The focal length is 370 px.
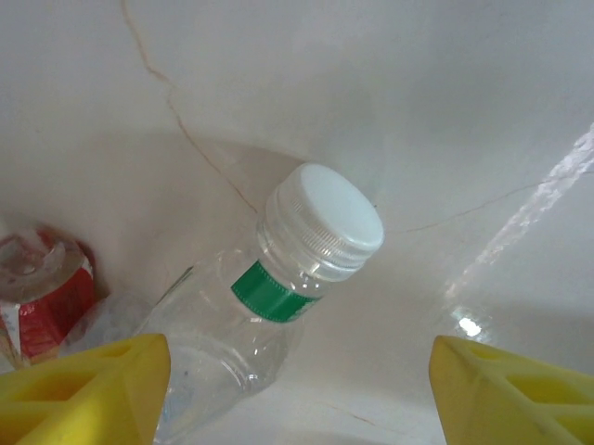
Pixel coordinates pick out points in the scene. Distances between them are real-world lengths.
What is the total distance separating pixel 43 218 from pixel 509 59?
10.48 inches

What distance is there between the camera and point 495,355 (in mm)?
79

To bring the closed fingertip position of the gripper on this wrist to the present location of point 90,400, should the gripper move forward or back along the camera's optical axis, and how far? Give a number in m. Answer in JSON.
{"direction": "back", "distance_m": 0.033}

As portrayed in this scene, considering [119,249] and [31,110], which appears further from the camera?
[119,249]

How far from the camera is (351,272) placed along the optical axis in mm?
125

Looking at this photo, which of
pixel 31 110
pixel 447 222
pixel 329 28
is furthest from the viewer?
pixel 31 110

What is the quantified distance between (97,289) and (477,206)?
0.830 ft

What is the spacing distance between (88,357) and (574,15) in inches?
5.53

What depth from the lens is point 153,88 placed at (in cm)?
14.9

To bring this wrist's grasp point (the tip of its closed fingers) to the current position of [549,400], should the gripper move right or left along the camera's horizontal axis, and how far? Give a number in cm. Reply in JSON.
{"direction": "right", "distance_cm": 4.9}

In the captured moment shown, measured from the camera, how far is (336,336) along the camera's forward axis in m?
0.19

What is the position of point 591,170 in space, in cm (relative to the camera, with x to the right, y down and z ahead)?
(8.9, -1.6, 10.8)

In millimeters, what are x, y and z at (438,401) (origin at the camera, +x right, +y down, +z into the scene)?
(36, 45, 90)

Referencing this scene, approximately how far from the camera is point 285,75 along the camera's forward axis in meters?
0.13

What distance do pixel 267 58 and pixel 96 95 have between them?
0.09 meters

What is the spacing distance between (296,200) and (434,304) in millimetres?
84

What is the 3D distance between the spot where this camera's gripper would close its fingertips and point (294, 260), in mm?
32

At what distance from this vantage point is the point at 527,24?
0.10 metres

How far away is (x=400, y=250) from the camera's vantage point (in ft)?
0.49

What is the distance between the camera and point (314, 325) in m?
0.20

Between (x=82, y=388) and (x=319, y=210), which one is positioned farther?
(x=319, y=210)

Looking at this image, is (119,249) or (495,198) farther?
(119,249)

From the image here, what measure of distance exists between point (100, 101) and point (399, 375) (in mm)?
200

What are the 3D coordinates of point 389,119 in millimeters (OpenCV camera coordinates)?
(31, -35, 122)

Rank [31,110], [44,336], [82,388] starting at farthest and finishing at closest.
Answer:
1. [44,336]
2. [31,110]
3. [82,388]

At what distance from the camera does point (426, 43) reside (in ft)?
0.35

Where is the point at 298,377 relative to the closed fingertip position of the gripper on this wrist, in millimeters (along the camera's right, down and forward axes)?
(1, 65, 136)
